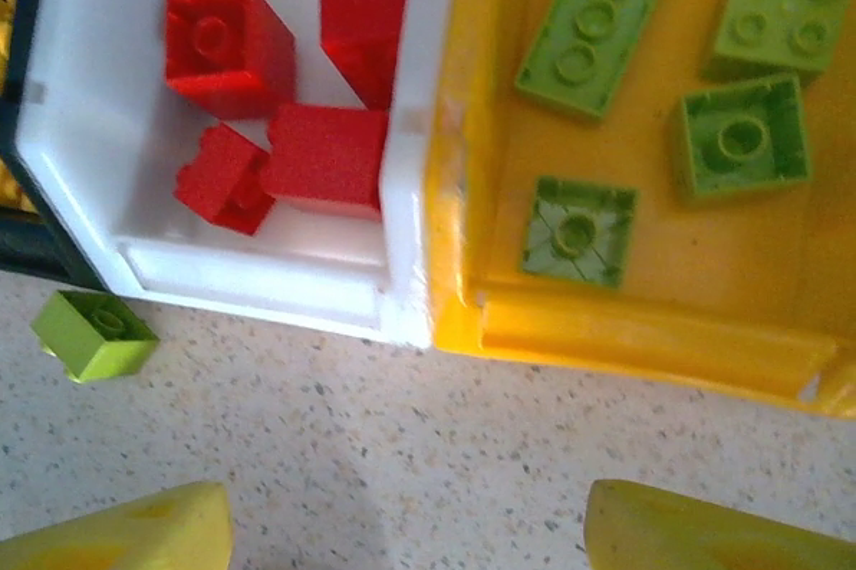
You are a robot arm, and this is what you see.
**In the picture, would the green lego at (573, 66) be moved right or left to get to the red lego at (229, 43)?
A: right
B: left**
B

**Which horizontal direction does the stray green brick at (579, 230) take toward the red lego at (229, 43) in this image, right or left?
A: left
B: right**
A

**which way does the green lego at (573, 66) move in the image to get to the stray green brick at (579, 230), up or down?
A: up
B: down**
B

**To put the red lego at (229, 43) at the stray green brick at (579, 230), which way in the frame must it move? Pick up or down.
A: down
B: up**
A

